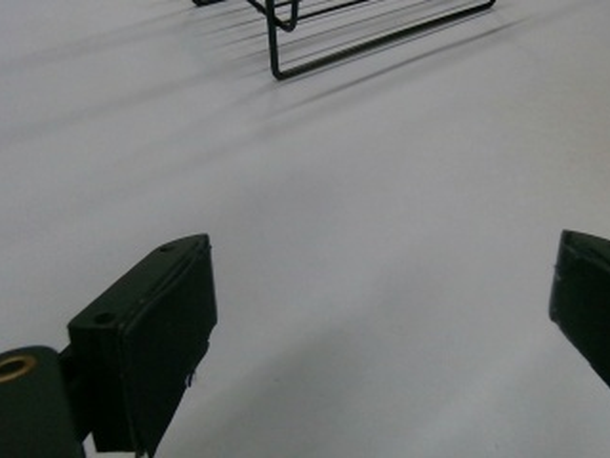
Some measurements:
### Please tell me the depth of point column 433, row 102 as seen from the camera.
The distance from the camera to point column 433, row 102 is 232 millimetres.

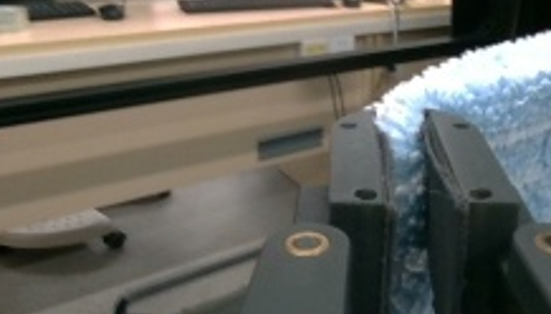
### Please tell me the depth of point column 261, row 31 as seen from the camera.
The distance from the camera to point column 261, row 31 is 1381 millimetres.

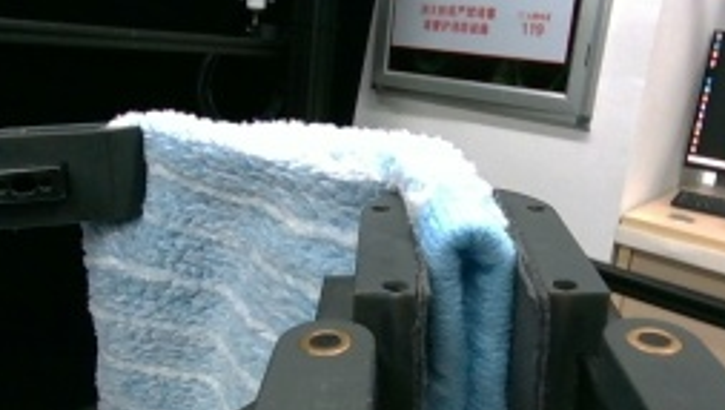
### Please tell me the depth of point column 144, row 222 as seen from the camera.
The distance from the camera to point column 144, row 222 is 166 millimetres.

